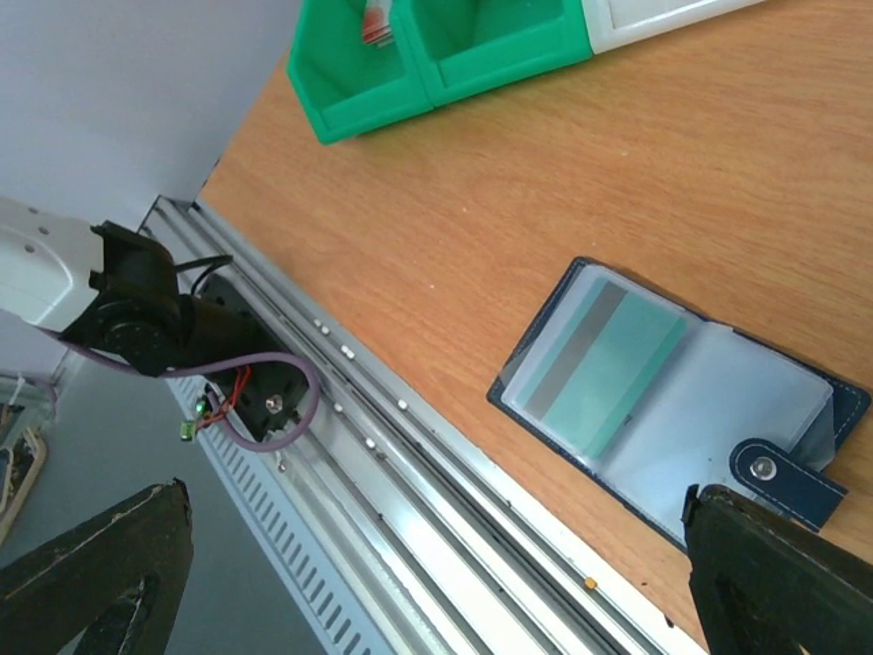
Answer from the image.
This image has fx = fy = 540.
- Turn this picture through a half turn: is the teal credit card near x=619, y=337 then on the right or left of it?
- left
- Suppose the picture is rotated 360 degrees. Which side of the gripper would the teal credit card near x=619, y=337 then be on, right or left?
- right
